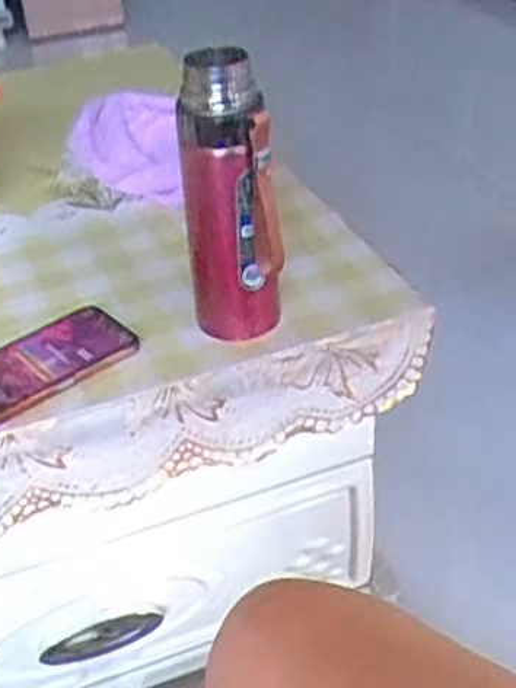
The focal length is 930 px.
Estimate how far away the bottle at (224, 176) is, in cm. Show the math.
Endpoints: (213, 46), (245, 340)
Real size ≈ 21.6 cm
Size in the image = √((245 - 213)² + (340 - 46)²) = 296 px
Depth = focal length × real size / size in the image = 930 × 21.6 / 296 = 67.9 cm
